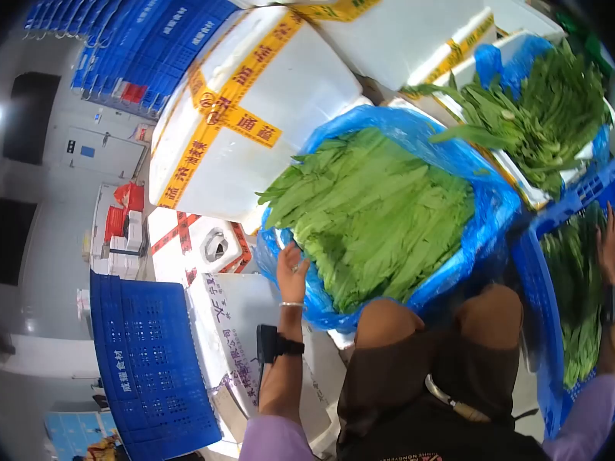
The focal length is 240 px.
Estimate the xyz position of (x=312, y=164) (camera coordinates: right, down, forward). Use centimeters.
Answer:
(1.2, -17.0, 59.8)

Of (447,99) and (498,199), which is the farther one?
(447,99)

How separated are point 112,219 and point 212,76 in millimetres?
4307

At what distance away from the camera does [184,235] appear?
0.94 m

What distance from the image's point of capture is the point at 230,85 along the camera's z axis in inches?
16.45

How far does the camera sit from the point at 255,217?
785mm

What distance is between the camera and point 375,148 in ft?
1.80

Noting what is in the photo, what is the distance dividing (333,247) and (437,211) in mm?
291

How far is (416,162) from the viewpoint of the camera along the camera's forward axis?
0.48m

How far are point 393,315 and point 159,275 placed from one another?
96.0 cm

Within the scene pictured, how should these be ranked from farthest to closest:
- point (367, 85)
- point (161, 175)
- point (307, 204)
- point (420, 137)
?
point (367, 85) > point (307, 204) > point (161, 175) > point (420, 137)

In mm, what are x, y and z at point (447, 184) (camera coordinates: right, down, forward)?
(337, -115, 492)

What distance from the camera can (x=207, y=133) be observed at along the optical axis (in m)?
0.48

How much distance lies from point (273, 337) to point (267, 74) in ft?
1.76

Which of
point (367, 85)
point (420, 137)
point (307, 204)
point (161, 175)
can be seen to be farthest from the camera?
point (367, 85)

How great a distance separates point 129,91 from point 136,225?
6.993 ft

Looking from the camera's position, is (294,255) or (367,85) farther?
(367,85)

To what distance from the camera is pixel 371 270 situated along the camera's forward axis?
1.816 ft

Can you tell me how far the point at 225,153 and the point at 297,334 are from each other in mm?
457

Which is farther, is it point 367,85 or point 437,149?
point 367,85

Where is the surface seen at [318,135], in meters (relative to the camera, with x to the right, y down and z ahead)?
(0.030, -0.257, 0.600)

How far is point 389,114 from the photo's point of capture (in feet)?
1.60

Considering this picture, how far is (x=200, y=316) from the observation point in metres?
0.58
